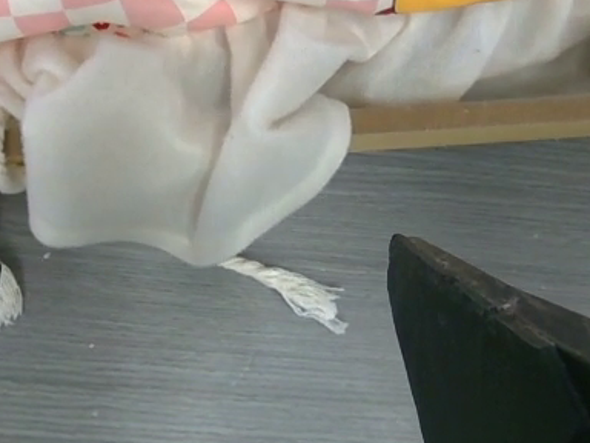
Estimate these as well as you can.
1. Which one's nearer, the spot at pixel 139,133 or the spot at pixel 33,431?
spot at pixel 139,133
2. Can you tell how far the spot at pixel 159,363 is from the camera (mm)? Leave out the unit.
305
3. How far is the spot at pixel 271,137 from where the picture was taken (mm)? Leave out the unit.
196
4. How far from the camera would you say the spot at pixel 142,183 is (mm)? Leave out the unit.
195
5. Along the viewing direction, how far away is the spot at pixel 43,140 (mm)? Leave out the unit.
177
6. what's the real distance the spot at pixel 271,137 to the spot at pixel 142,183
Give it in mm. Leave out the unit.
41
